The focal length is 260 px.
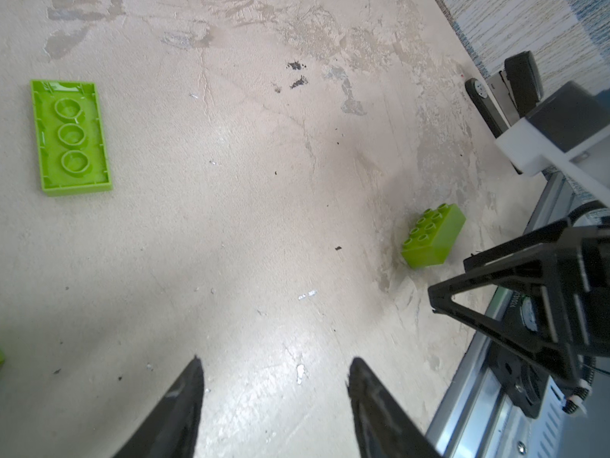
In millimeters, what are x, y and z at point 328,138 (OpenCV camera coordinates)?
(21, -82, 252)

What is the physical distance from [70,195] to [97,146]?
0.031 meters

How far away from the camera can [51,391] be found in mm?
118

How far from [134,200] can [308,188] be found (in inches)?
5.22

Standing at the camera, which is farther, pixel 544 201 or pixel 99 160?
pixel 544 201

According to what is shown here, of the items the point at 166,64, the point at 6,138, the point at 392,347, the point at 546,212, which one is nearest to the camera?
the point at 6,138

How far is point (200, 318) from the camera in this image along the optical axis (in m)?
0.160

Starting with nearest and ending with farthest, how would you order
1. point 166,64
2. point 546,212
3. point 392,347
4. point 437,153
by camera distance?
point 166,64 → point 392,347 → point 437,153 → point 546,212

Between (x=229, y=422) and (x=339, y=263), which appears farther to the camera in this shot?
(x=339, y=263)

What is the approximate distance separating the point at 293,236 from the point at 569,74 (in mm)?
530

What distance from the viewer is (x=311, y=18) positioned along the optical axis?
28.1cm

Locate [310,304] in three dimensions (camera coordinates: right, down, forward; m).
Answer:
(0.003, 0.053, 0.202)

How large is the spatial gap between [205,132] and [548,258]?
221 mm

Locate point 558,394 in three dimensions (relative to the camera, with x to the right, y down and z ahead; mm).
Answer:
(276, 169, 329)

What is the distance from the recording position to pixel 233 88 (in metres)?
0.210

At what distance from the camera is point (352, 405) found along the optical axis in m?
0.093

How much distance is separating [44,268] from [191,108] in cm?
13.3

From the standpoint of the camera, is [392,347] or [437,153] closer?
[392,347]

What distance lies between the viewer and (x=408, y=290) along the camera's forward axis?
0.257 m

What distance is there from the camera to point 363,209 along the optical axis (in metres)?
0.252

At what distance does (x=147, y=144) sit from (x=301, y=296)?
0.487 feet

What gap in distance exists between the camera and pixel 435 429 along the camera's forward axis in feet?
0.771

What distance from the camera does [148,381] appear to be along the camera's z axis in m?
0.139
